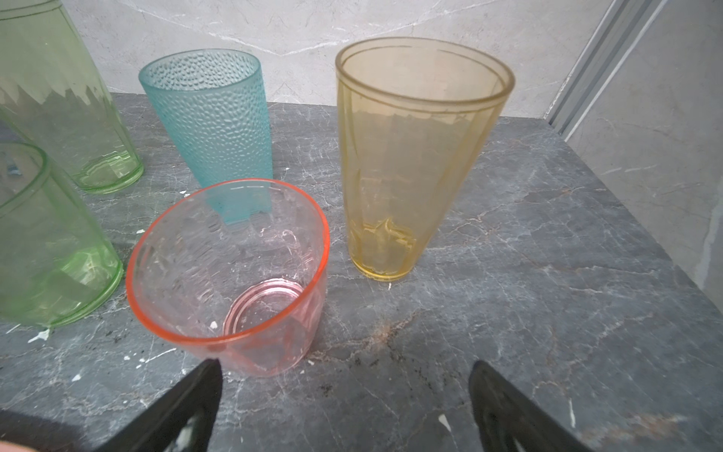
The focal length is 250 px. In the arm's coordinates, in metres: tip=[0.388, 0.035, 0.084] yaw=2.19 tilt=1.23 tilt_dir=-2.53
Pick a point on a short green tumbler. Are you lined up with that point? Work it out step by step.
Short green tumbler: at (61, 267)
Going straight down, the gripper lands at: (338, 411)
Offset right in the picture ≈ -0.170 m
Offset up in the picture ≈ 0.061 m
Picture right, in the arm's axes = (cos(yaw), sin(yaw)) = (cos(2.19), sin(2.19)) = (-0.580, 0.814)
Picture up, in the arm's axes = (-sin(yaw), cos(yaw)) = (-0.814, -0.580)
Move = offset right * picture right + offset up * picture up = -0.170 * (-0.580, 0.814) + 0.061 * (-0.814, -0.580) = (0.049, -0.174) m
New position = tip + move = (0.388, 0.035) + (0.049, -0.174) = (0.437, -0.139) m
Distance to move = sqrt(0.049^2 + (-0.174)^2) = 0.181 m
Lined up (within 0.02 m)? 0.181 >= 0.02, so no
